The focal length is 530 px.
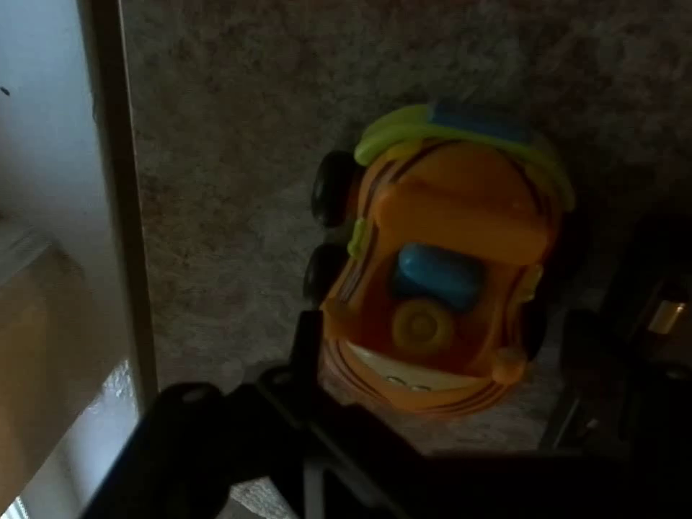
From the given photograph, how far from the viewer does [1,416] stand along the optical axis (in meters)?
0.314

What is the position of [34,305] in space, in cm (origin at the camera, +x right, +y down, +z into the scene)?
(-18.8, 2.8, 32.2)

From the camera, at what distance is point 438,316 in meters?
0.159

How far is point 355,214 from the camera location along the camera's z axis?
18.8 centimetres

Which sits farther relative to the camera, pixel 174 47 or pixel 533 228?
pixel 174 47

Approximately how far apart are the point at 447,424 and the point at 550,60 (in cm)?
18.6

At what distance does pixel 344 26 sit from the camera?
18.1cm

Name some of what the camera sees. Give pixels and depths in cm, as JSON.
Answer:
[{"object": "toy car", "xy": [462, 209], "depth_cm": 14.3}]

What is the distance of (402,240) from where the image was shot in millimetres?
153

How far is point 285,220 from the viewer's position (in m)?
0.231

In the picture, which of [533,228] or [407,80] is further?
[407,80]

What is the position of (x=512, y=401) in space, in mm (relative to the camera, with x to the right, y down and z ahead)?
(83, 71, 262)

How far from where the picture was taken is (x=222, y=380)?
0.988 feet

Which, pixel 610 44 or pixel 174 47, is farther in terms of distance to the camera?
pixel 174 47

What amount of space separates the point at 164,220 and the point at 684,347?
23.1 cm

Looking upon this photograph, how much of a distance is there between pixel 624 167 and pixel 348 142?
0.099 m

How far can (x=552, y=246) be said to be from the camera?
156mm

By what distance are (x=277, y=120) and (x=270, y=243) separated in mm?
58
